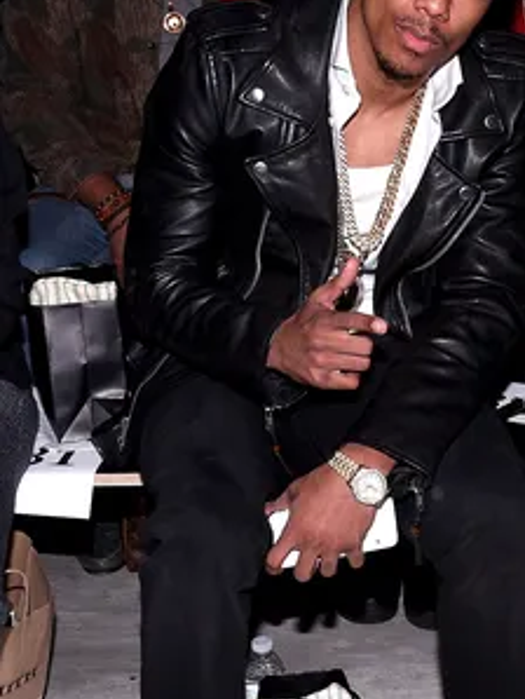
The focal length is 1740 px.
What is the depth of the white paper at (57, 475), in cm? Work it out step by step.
Edges: (17, 489), (94, 489)
Actual size ≈ 16.6 cm
Size in the image = 94 - 17 = 77 px
Distance = focal length × actual size / size in the image = 1740 × 16.6 / 77 = 375.1 cm
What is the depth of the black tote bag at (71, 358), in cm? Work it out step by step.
Edges: (68, 275), (87, 440)
Actual size ≈ 37.6 cm
Size in the image = √((87 - 68)² + (440 - 275)²) = 166 px
Distance = focal length × actual size / size in the image = 1740 × 37.6 / 166 = 394.1 cm
